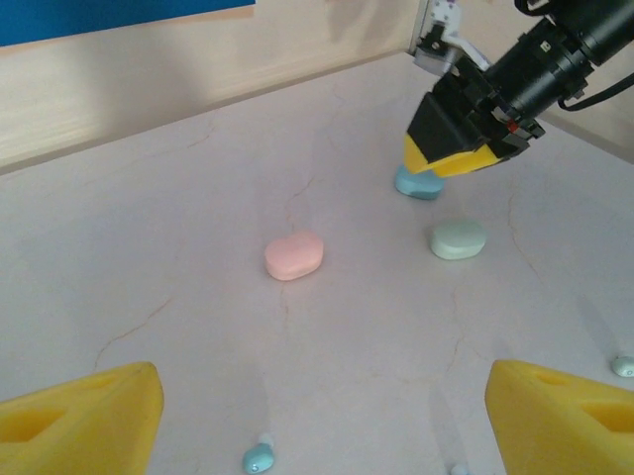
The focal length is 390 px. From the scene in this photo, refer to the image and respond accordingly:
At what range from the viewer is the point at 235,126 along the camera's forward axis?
56.3 centimetres

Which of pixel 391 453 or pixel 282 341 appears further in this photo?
pixel 282 341

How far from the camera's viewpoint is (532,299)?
1.272 ft

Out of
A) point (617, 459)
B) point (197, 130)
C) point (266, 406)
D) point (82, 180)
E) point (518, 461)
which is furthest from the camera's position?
point (197, 130)

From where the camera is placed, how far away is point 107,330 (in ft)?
1.101

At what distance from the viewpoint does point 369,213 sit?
1.504 ft

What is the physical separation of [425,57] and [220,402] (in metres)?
0.344

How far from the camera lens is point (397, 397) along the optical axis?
0.313 m

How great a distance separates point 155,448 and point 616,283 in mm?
465

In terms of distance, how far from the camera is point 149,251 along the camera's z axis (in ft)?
1.303

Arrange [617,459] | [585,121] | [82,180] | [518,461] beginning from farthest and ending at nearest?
[585,121], [82,180], [518,461], [617,459]

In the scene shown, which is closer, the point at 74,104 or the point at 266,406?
the point at 266,406

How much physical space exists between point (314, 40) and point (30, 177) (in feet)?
1.555

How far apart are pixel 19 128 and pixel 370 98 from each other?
0.496 meters

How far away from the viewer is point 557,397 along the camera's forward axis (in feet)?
0.232

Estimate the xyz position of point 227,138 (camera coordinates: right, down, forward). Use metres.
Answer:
(-0.126, -0.138, 0.543)

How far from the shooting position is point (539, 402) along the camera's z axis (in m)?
0.072

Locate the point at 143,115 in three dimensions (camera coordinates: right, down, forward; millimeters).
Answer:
(-248, -173, 550)

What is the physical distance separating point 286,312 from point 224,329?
5.8 cm

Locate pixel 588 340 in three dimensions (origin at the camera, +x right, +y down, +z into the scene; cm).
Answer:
(25.3, 9.7, 36.0)

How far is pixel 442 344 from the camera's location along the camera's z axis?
34.8cm

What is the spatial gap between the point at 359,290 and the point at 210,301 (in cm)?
14.2

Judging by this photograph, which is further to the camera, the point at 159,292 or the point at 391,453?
the point at 159,292
